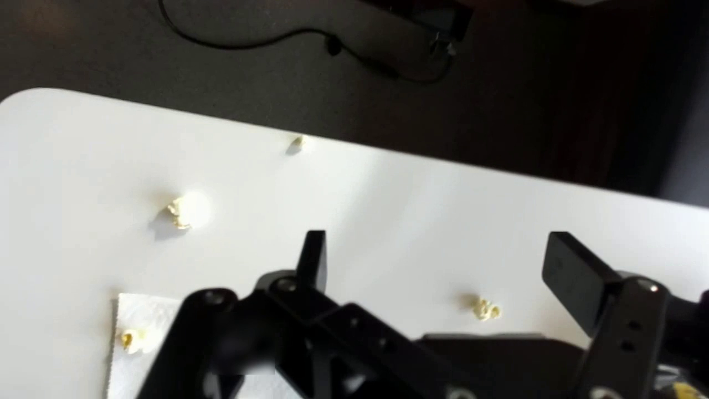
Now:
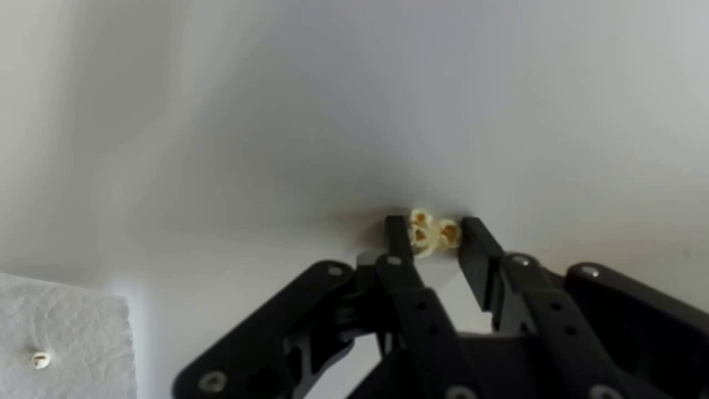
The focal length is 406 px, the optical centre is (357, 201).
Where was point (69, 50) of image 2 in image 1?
[351, 212]
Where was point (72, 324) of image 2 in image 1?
hidden
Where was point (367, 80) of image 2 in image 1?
[487, 236]
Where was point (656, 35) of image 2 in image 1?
[610, 229]
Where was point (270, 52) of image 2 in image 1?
[445, 221]
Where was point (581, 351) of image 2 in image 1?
on the gripper
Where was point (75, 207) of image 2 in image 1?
[328, 284]
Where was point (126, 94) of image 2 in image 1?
[372, 233]
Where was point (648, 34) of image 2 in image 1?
[607, 228]
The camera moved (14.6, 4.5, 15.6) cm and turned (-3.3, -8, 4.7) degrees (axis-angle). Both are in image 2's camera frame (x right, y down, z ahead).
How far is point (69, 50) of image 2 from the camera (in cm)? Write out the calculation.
Same point in image 1: (351, 212)
Lens distortion: small
With the camera's turn undone = (351, 212) rotated by (3.3, 8, -4.7) degrees = (408, 187)
Disparity in x = 408 - 69 = 339 px
Pixels from centre = 408 - 357 = 51 px
Depth = (focal length * move right - pixels from centre * move ahead) / disparity = (406 * 14.6 - 51 * 15.6) / 339 = (5927.6 - 795.6) / 339 = 5132 / 339 = 15.1 cm
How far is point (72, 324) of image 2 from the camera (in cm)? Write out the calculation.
Same point in image 1: hidden, so can't triangulate
Depth: about 18.7 cm
